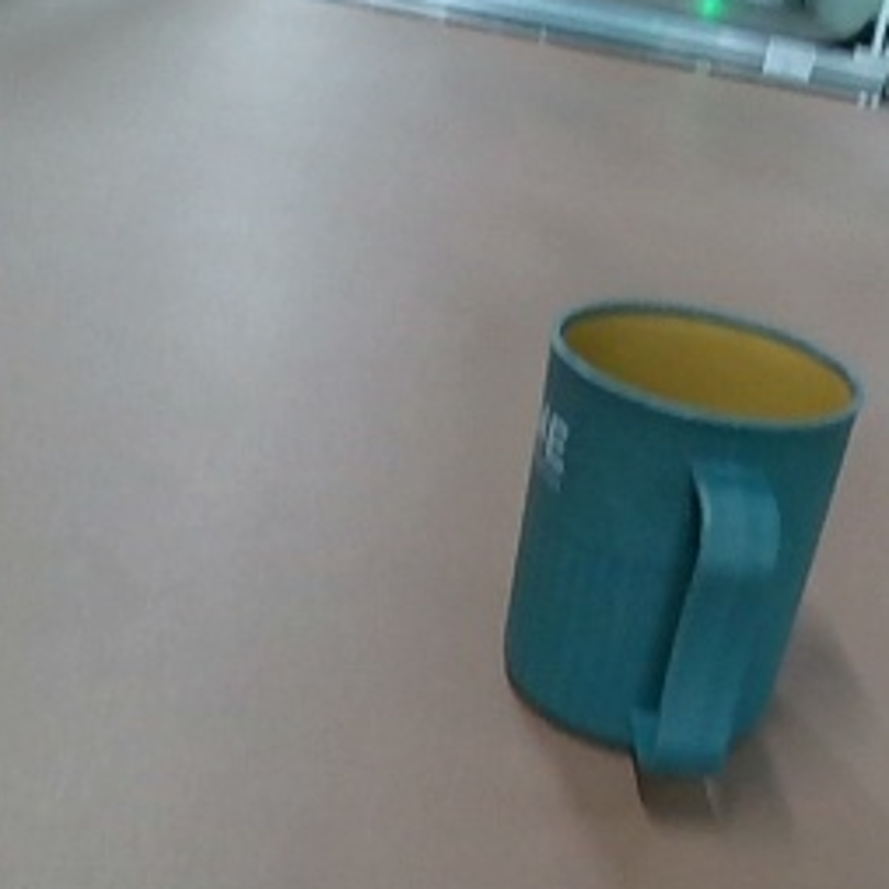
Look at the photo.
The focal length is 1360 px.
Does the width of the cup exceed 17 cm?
Nope.
